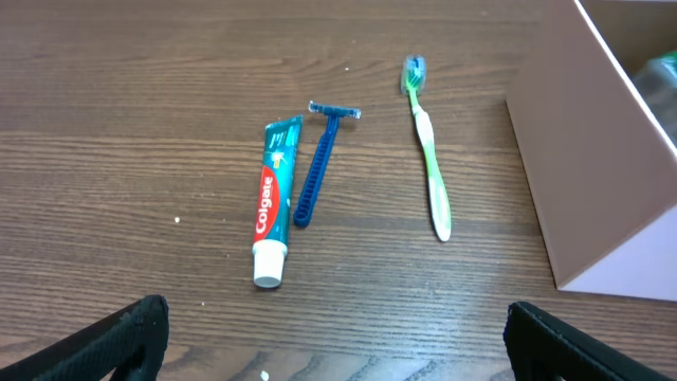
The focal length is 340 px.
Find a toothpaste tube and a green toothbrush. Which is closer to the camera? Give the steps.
Toothpaste tube: at (282, 131), depth ≈ 26.8 cm
Green toothbrush: at (413, 84), depth ≈ 31.0 cm
Depths: 26.8 < 31.0
Closer: toothpaste tube
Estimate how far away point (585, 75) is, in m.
0.195
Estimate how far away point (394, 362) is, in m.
0.183
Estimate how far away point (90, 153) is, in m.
0.274
